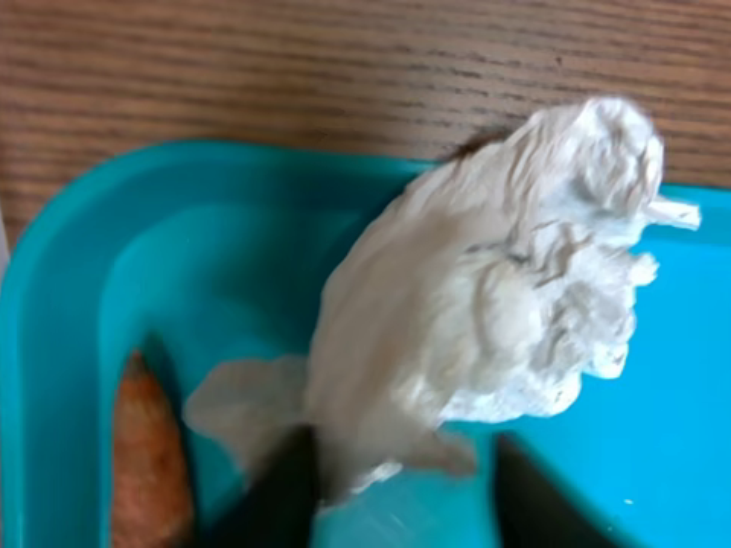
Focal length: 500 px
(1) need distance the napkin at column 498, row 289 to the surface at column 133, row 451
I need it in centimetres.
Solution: Looks like 9.8 centimetres.
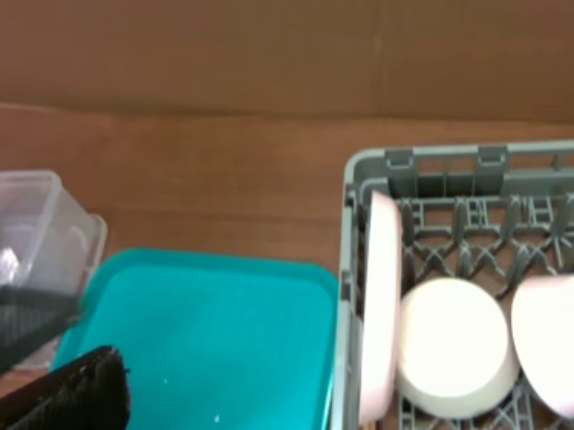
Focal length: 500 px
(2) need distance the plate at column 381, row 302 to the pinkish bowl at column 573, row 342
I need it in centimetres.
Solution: Looks like 16.7 centimetres.
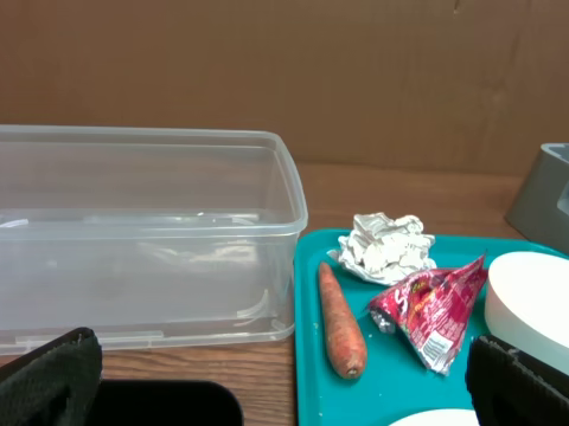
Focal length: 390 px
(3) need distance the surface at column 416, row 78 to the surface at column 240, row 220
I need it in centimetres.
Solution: Looks like 34.1 centimetres.
